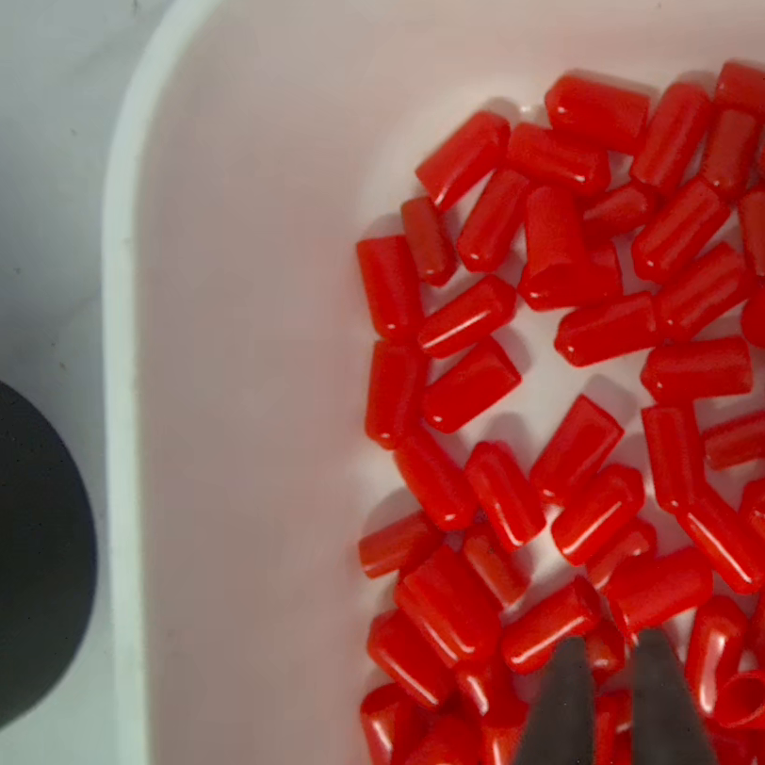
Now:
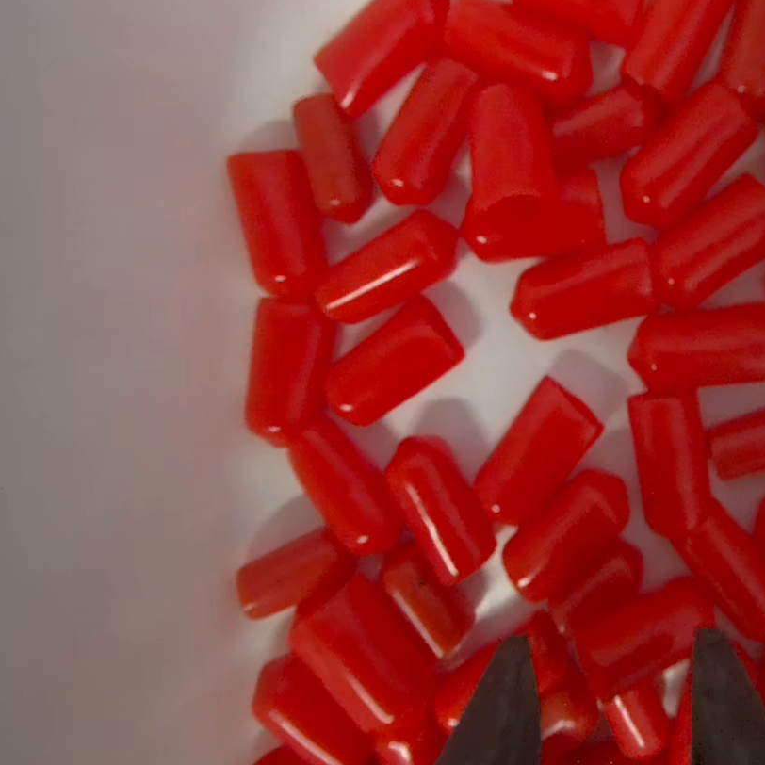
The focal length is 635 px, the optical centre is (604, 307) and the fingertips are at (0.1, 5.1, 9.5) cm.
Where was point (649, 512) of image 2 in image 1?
[660, 495]
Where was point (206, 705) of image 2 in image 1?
[331, 648]
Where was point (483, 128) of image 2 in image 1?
[533, 216]
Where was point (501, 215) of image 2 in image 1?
[547, 277]
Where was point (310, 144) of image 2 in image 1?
[412, 231]
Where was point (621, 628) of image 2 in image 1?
[641, 584]
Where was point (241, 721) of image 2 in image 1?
[358, 659]
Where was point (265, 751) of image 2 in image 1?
[375, 685]
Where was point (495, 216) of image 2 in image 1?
[543, 278]
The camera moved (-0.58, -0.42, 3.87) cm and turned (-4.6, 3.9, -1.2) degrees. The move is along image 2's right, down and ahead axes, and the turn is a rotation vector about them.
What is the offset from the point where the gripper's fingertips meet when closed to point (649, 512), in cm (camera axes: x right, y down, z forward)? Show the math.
Same point in image 1: (660, 495)
Lens distortion: small
Without the rotation = (660, 495) rotated by (4.6, -3.9, 1.2) degrees = (613, 441)
Shift in y = 441 − 512 = -71 px
Pixels from centre = 441 − 307 = 134 px
Depth = (focal length × move down − pixels from centre × move ahead) ÷ shift = (635 × (-0.42) − 134 × 3.87) ÷ (-71) = (-266.7 − 518.58) ÷ (-71) = -785.28 ÷ (-71) = 11.1 cm
Right of the camera ≈ 0.8 cm
Down from the camera ≈ 3.4 cm
Offset = (right, down, depth) − fingertips = (0.8, 3.4, 11.1) − (0.1, 5.1, 9.5) = (0.7, -1.7, 1.6) cm
Between the fingers? no
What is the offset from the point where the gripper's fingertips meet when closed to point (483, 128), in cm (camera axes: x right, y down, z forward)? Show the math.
Same point in image 1: (533, 216)
Lens distortion: small
Without the rotation = (533, 216) rotated by (4.6, -3.9, 1.2) degrees = (490, 160)
Shift in y = 160 − 128 = 32 px
Pixels from centre = 160 − 307 = -147 px
Depth = (focal length × move down − pixels from centre × move ahead) ÷ shift = (635 × (-0.42) − (-147) × 3.87) ÷ 32 = (-266.7 − (-568.89)) ÷ 32 = 302.19 ÷ 32 = 9.4 cm
Right of the camera ≈ -1.8 cm
Down from the camera ≈ -2.5 cm
Offset = (right, down, depth) − fingertips = (-1.8, -2.5, 9.4) − (0.1, 5.1, 9.5) = (-1.9, -7.6, -0.1) cm
Between the fingers? no
